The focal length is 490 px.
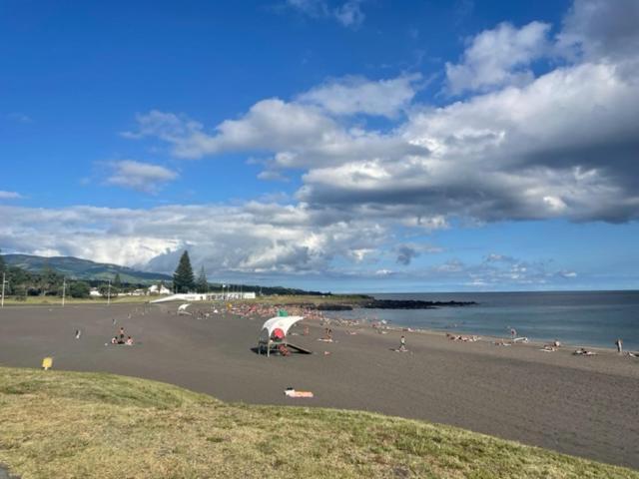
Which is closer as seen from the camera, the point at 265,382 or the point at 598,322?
the point at 265,382

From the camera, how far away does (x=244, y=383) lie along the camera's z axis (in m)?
17.6

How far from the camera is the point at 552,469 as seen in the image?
7.15 metres

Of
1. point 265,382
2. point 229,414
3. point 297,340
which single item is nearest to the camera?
point 229,414

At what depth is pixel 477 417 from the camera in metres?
13.5

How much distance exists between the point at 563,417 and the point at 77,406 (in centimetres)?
1262

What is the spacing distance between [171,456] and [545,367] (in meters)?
22.2

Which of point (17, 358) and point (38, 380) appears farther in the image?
point (17, 358)

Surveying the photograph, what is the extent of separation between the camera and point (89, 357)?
24078mm

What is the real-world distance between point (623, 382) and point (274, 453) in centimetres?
1872

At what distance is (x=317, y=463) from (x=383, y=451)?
128cm

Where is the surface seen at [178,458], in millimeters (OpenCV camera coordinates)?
(-1939, 3008, 6660)

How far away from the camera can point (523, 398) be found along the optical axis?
16.5 meters

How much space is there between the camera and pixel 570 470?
23.7 ft

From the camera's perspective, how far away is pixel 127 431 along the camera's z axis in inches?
311

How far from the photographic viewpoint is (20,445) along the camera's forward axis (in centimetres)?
695

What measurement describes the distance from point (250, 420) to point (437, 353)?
22.2 m

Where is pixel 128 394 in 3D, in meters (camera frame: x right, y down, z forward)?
(-4.85, 3.94, 12.30)

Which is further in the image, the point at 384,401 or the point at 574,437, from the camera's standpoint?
the point at 384,401

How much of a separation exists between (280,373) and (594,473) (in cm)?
1441

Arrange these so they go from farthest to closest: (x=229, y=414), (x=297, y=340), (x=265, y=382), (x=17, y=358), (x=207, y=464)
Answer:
(x=297, y=340) > (x=17, y=358) > (x=265, y=382) > (x=229, y=414) > (x=207, y=464)

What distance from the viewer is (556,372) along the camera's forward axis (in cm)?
2258

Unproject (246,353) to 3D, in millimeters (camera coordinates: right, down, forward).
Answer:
(-4089, 6369, 27031)
